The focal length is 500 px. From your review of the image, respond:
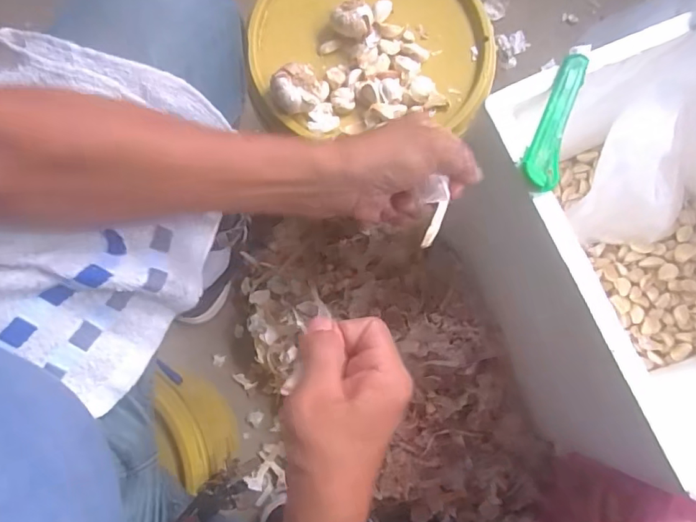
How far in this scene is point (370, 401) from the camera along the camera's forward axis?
0.932 ft

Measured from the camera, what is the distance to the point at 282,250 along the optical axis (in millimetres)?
813

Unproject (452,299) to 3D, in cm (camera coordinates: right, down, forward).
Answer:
(13.9, 5.1, 65.7)

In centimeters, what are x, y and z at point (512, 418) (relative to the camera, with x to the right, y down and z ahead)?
(23.0, 22.0, 69.2)

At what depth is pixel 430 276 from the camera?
26.92 inches

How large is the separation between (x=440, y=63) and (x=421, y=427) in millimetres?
466

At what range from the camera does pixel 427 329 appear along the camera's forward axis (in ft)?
2.112

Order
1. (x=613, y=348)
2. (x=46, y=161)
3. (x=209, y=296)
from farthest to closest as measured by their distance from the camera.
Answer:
(x=209, y=296) > (x=613, y=348) > (x=46, y=161)

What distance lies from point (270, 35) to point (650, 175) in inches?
19.36

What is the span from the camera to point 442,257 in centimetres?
68.0

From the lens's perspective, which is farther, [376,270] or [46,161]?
[376,270]

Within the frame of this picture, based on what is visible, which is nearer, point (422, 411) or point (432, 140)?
point (432, 140)

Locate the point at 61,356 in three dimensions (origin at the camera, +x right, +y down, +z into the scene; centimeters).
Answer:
(-20.9, 7.0, 36.2)

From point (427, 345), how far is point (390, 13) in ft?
1.341

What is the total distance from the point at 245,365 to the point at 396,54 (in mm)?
507

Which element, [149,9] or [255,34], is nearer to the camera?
[149,9]

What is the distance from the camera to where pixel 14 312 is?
1.146ft

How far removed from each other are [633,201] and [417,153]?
1.420ft

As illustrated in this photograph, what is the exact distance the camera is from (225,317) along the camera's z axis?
810 millimetres

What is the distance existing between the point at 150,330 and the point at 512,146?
0.354m

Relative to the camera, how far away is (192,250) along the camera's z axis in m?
0.422

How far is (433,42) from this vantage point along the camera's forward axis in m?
0.573

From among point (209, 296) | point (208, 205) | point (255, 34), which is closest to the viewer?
point (208, 205)
